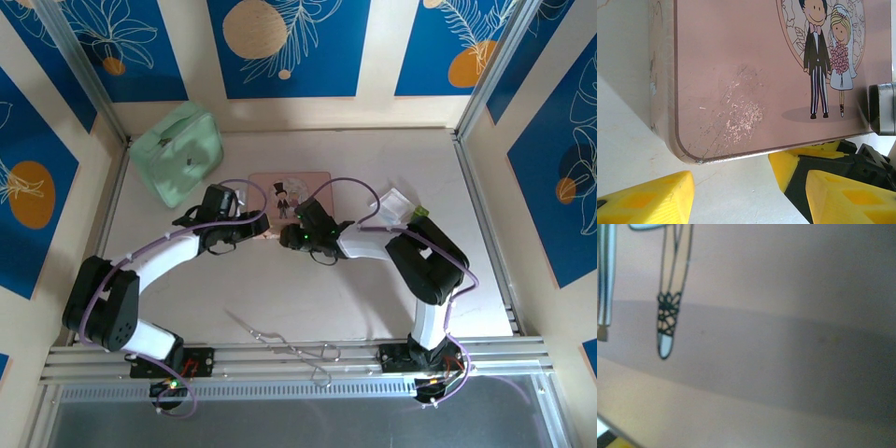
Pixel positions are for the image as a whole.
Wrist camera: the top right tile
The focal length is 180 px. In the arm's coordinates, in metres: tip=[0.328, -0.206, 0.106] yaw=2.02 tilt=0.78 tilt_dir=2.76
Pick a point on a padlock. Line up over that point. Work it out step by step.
Padlock: pixel (883, 108)
Going straight down, the gripper lands at: (743, 177)
Gap right in the image ≈ 0.120 m
Gap up in the image ≈ 0.038 m
Image right, in the arm's axes = (cos(yaw), sin(yaw)) = (cos(2.02), sin(2.02)) = (-0.434, 0.901)
Image up, in the arm's axes = (-sin(yaw), cos(yaw)) = (-0.901, -0.434)
Move = gap right × image right + gap up × image up = 0.120 × (-0.434, 0.901) + 0.038 × (-0.901, -0.434) = (-0.086, 0.092) m
Goal = tip + move = (0.328, -0.206) + (-0.086, 0.092) = (0.242, -0.114) m
Length of the move = √((-0.086)² + 0.092²) = 0.126 m
Lined up to begin with (within 0.02 m)? 0.126 ≥ 0.02, so no
